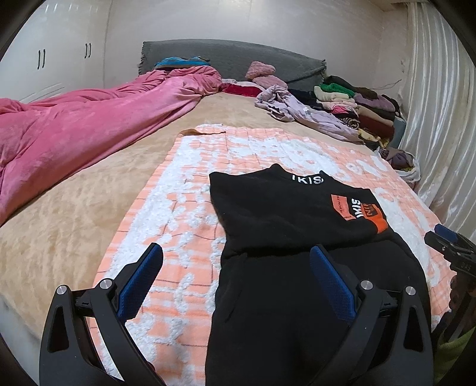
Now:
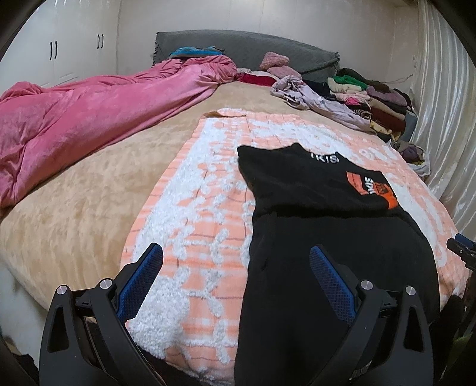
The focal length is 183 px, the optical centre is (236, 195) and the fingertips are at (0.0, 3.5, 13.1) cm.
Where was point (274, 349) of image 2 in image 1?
out of view
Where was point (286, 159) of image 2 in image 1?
[261, 187]
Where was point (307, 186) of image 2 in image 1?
[283, 219]
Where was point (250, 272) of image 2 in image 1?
[214, 323]
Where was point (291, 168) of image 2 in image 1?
[266, 198]
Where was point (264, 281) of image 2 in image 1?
[228, 331]
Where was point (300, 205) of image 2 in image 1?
[273, 245]
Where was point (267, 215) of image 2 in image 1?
[236, 256]
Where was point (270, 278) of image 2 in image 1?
[235, 328]
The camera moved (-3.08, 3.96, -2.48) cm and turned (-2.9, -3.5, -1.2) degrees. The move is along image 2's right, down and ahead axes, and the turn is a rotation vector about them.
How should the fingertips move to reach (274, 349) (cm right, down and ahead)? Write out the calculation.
Same point in image 1: out of view, so can't triangulate
Estimated depth ≈ 12.9 cm
Right of the camera ≈ 3.8 cm
Down from the camera ≈ 15.2 cm
Offset = (right, down, depth) − fingertips = (3.8, 15.2, 12.9) − (0.0, 3.5, 13.1) = (3.8, 11.7, -0.2) cm
Would closing now pinch that exact spot? no
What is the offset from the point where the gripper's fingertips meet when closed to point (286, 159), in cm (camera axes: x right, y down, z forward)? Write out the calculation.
Same point in image 1: (261, 187)
Lens distortion: too large to triangulate
Estimated depth ≈ 34.0 cm
Right of the camera ≈ 9.6 cm
Down from the camera ≈ -7.1 cm
Offset = (right, down, depth) − fingertips = (9.6, -7.1, 34.0) − (0.0, 3.5, 13.1) = (9.6, -10.6, 20.9) cm
Would closing now pinch that exact spot? no
